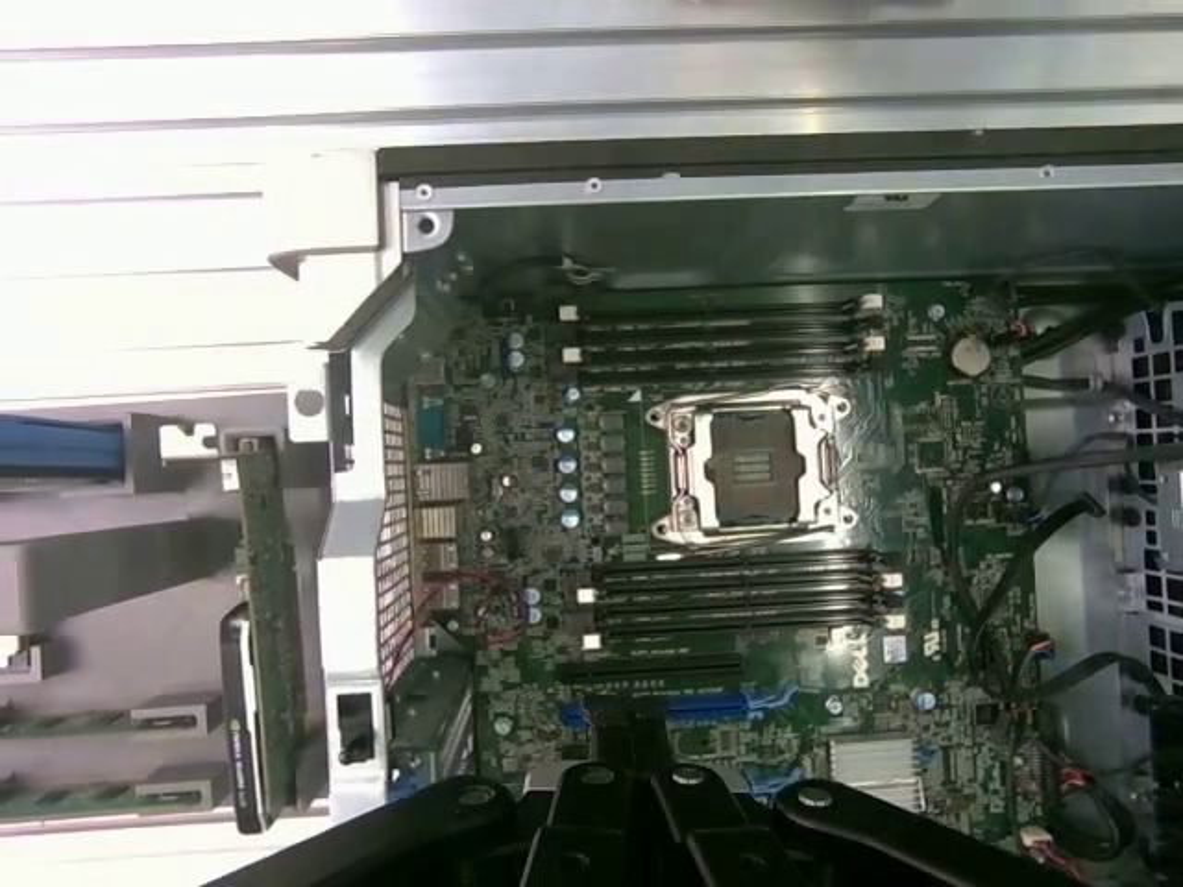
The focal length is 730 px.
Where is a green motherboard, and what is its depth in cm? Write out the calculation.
Location: (799, 645)
Opposite edges: (714, 291), (727, 765)
Size in the image = √((727 - 714)² + (765 - 291)²) = 474 px
Physical size ≈ 23.6 cm
Depth = focal length × physical size / size in the image = 730 × 23.6 / 474 = 36.3 cm
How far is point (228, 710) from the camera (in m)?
0.293
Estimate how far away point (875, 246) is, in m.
0.296
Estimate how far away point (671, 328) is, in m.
0.360
